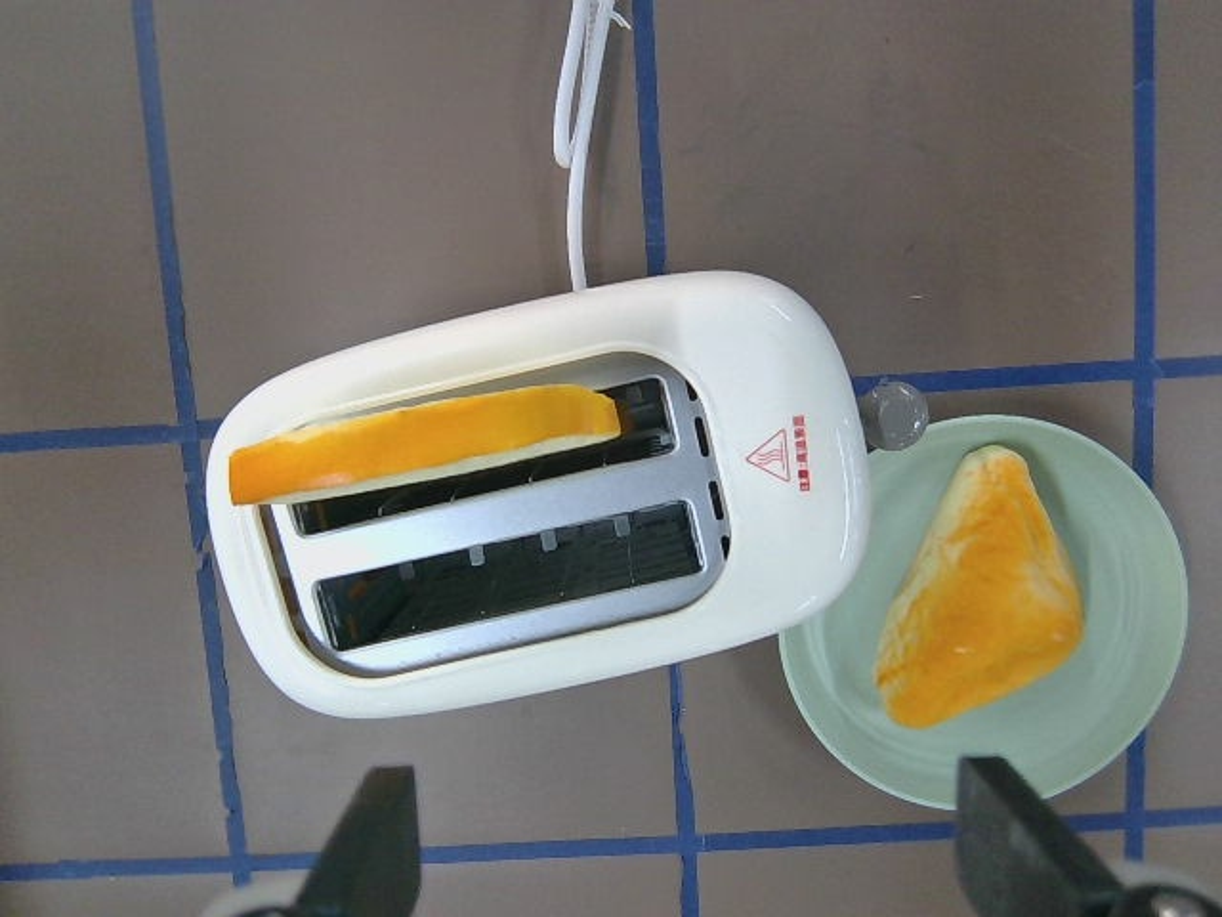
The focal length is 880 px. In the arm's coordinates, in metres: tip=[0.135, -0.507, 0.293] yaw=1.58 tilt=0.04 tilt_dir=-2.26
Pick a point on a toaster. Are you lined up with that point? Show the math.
Toaster: at (676, 539)
Where the gripper would land: (665, 604)
Error right in the image ≈ 0.004 m
Error up in the image ≈ 0.017 m
Image right, in the arm's axes = (cos(yaw), sin(yaw)) = (cos(1.58), sin(1.58)) = (-0.009, 1.000)
Image up, in the arm's axes = (-sin(yaw), cos(yaw)) = (-1.000, -0.009)
Move = error right × image right + error up × image up = 0.004 × (-0.009, 1.000) + 0.017 × (-1.000, -0.009) = (-0.017, 0.004) m
New position = tip + move = (0.135, -0.507) + (-0.017, 0.004) = (0.118, -0.503) m
Distance to move = √((-0.017)² + 0.004²) = 0.017 m
Lined up (within 0.02 m)? 0.017 < 0.02, so yes
